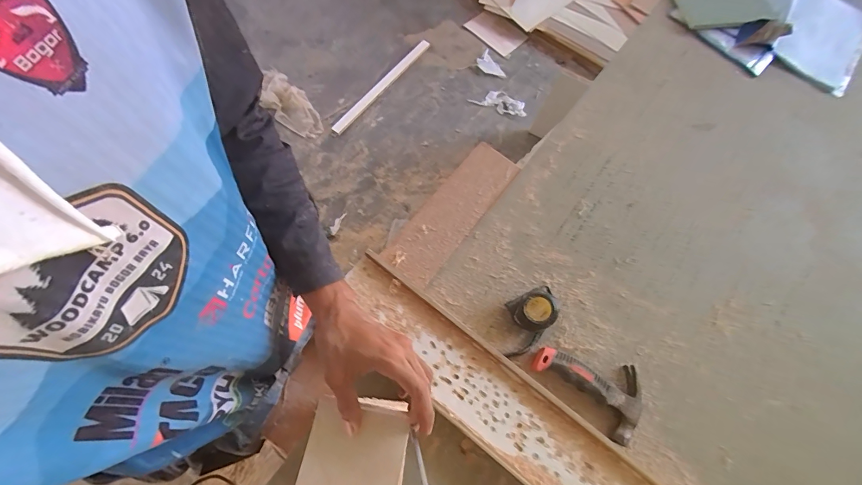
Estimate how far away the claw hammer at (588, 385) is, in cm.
53.4
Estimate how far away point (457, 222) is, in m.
0.613
